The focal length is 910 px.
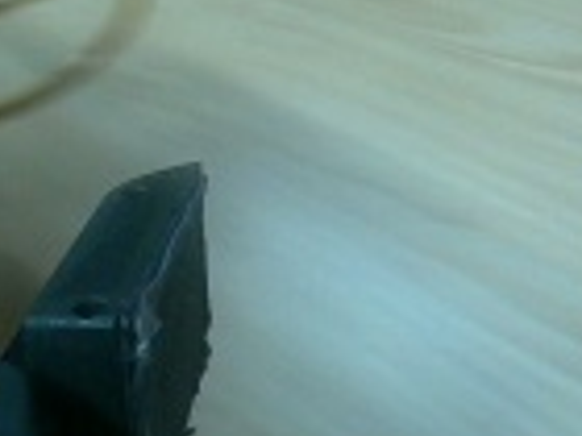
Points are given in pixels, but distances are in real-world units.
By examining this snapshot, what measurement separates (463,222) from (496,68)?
8.0 centimetres

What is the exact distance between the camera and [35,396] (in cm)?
7.2

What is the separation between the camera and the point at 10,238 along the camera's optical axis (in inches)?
13.84

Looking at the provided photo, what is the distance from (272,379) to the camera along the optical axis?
0.963 feet

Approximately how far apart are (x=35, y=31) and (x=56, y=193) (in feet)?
0.365

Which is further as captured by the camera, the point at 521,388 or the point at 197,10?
the point at 197,10

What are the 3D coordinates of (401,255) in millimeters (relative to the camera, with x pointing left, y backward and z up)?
(-39, -315, -13)

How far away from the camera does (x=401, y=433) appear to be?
274 millimetres

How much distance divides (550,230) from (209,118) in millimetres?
146

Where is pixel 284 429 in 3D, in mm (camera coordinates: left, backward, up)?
(2, -282, -66)

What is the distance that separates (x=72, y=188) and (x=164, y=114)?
5.0 centimetres

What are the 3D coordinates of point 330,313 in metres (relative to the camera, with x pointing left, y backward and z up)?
(-0.014, -0.305, -0.032)

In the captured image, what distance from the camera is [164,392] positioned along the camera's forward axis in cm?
8.1

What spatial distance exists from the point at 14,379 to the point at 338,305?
0.788 feet

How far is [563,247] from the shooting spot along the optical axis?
30.6 cm

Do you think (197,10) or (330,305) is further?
(197,10)

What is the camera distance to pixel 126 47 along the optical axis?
0.413 metres

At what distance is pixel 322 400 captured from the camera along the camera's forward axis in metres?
0.286

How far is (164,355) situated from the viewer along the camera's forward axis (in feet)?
0.265
